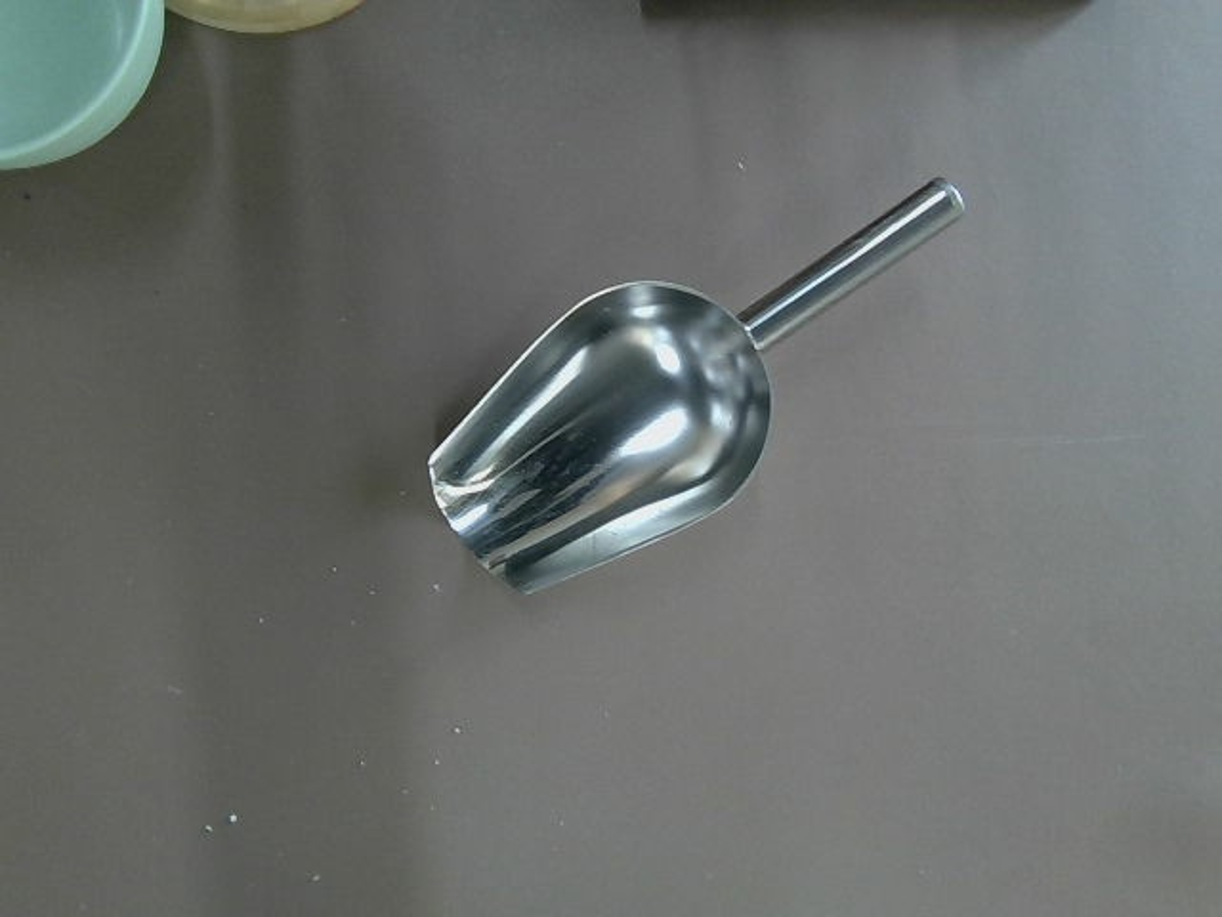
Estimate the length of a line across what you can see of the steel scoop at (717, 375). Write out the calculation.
Actual size ~ 7.8 cm
Edge pixels: (625, 283), (768, 426)
Size in pixels = sqrt((768 - 625)**2 + (426 - 283)**2) = 202 px
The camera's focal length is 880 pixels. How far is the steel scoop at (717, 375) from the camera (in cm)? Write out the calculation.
Distance = focal length * actual size / size in pixels = 880 * 7.8 / 202 = 34.0 cm
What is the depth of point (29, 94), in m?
0.35
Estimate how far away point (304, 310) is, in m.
0.37
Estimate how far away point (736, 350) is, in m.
0.34
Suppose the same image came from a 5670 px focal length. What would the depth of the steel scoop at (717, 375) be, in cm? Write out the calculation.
Distance = focal length * actual size / size in pixels = 5670 * 7.8 / 202 = 218.9 cm
